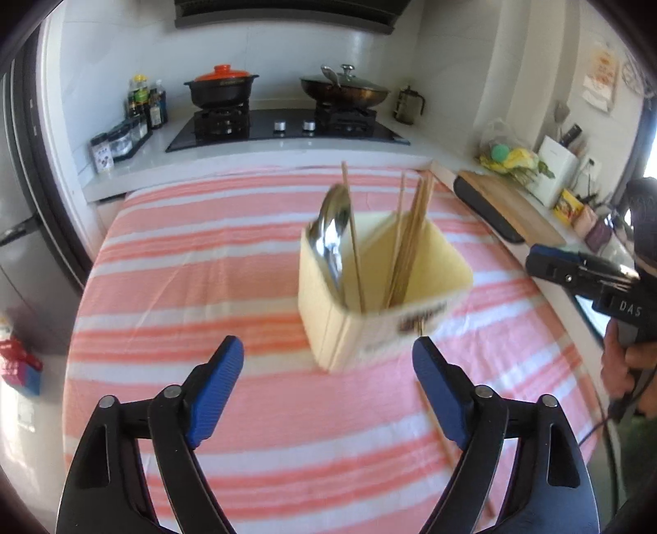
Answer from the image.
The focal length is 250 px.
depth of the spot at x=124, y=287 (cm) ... 30.4
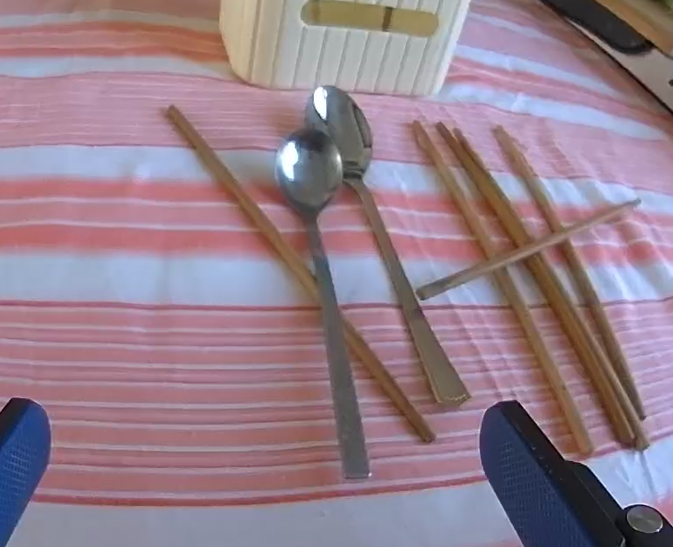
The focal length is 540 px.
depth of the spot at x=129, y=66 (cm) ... 32.5
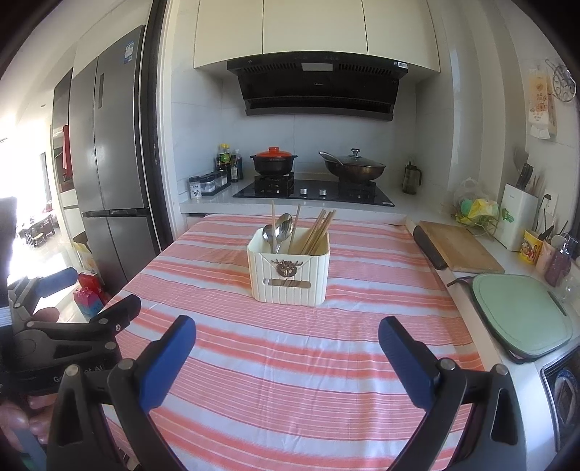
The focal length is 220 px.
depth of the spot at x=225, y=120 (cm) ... 127.7
